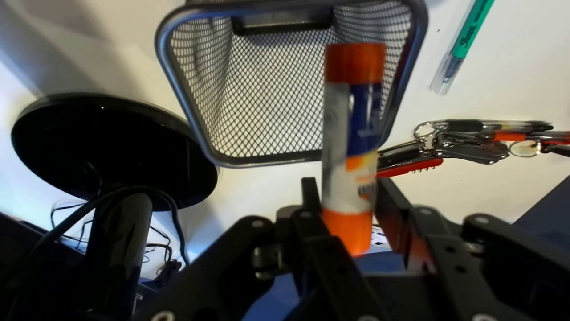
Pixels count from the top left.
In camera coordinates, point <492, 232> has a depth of 11.2 centimetres.
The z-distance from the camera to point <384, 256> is 71.4 centimetres.
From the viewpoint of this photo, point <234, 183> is 41.2 centimetres away.
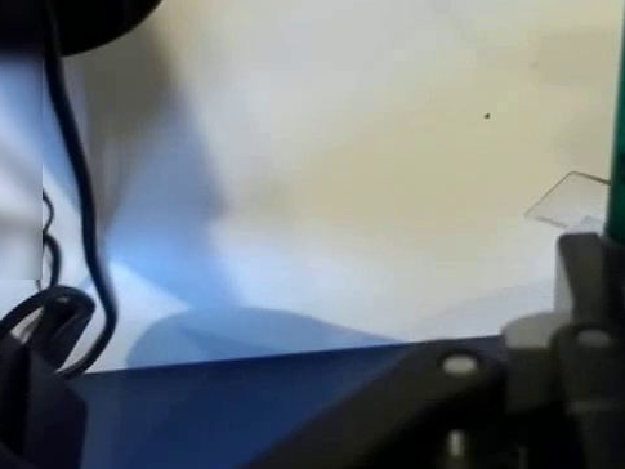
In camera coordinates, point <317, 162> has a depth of 50.5 centimetres.
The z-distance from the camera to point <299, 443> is 10.7 centimetres.
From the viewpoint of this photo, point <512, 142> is 48.0 centimetres away.
